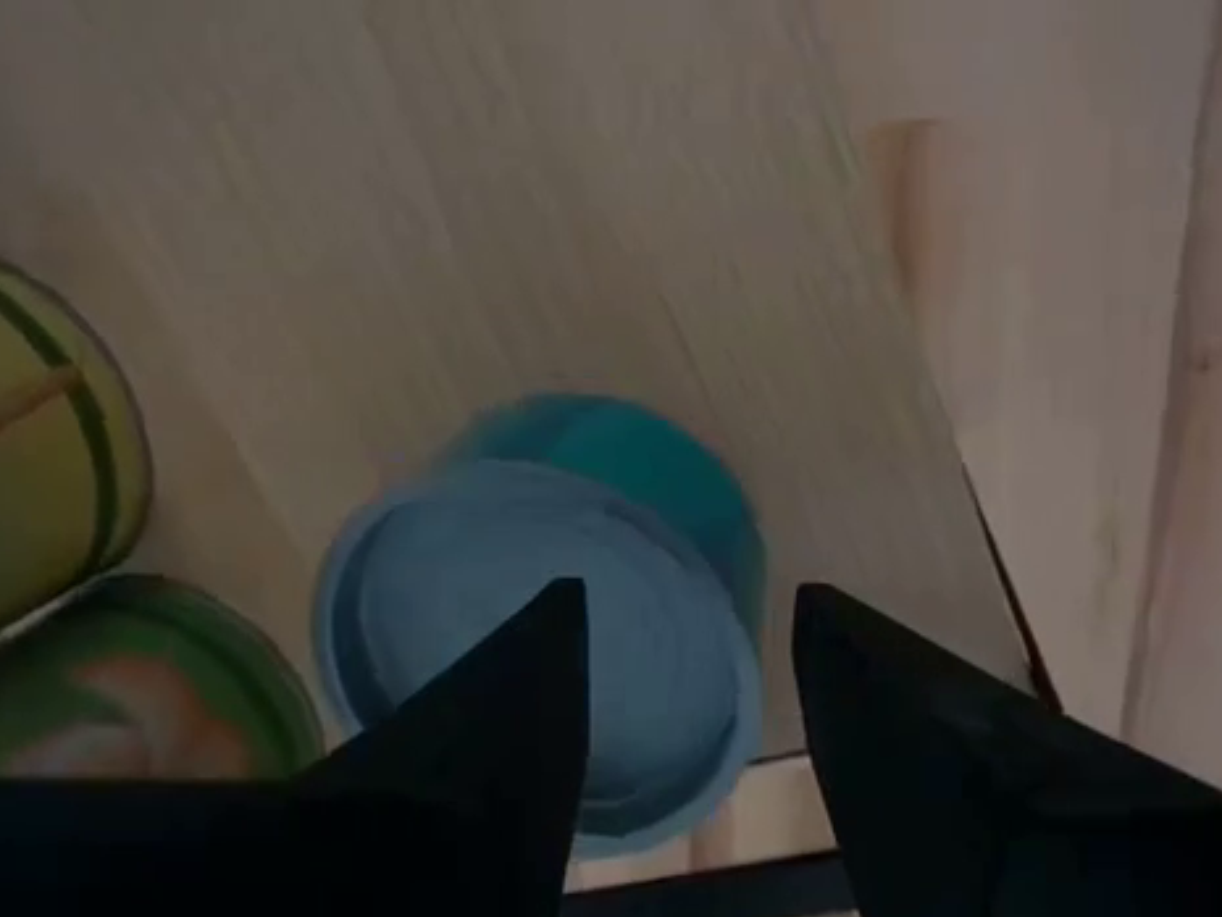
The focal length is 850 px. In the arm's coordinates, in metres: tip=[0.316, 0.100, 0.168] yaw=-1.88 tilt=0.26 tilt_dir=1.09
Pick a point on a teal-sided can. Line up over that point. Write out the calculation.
Teal-sided can: at (663, 631)
Going straight down, the gripper lands at: (716, 613)
Error right in the picture ~ -0.008 m
Error up in the picture ~ -0.007 m
Picture right, in the arm's axes = (cos(yaw), sin(yaw)) = (cos(-1.88), sin(-1.88)) = (-0.304, -0.953)
Picture up, in the arm's axes = (-sin(yaw), cos(yaw)) = (0.953, -0.304)
Move = error right * picture right + error up * picture up = -0.008 * (-0.304, -0.953) + (-0.007) * (0.953, -0.304) = (-0.004, 0.010) m
New position = tip + move = (0.316, 0.100) + (-0.004, 0.010) = (0.312, 0.110) m
Distance to move = sqrt((-0.004)**2 + 0.010**2) = 0.011 m
Lined up to begin with (within 0.02 m)? 0.011 < 0.02, so yes
